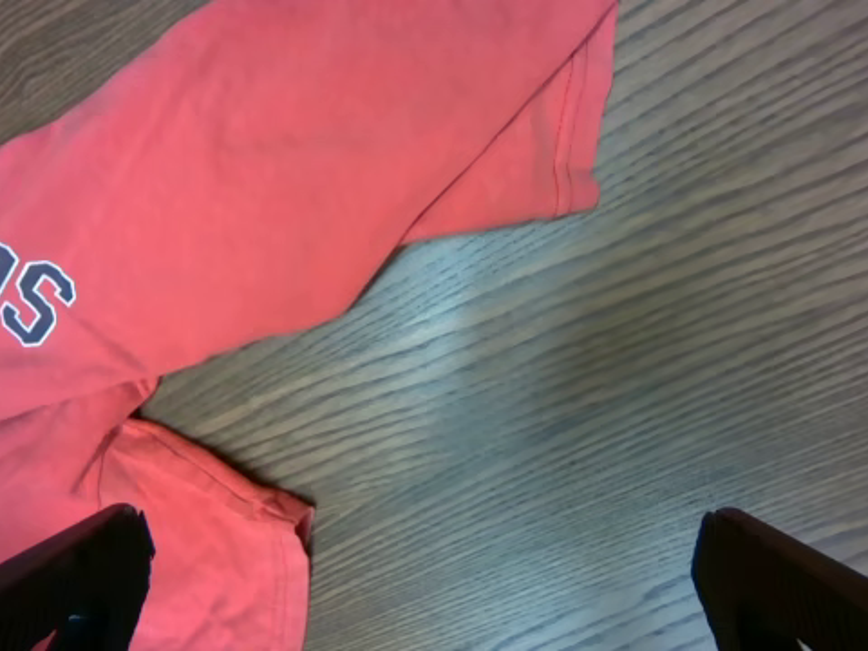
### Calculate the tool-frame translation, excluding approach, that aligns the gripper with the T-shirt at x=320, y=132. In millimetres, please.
Move 49 millimetres left and 38 millimetres up.

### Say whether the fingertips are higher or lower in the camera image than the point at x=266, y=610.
In the camera image, the fingertips appear higher than the point at x=266, y=610.

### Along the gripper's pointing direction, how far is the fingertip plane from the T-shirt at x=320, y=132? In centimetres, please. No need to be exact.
22 centimetres or so.

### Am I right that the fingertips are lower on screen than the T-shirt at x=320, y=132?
Yes.

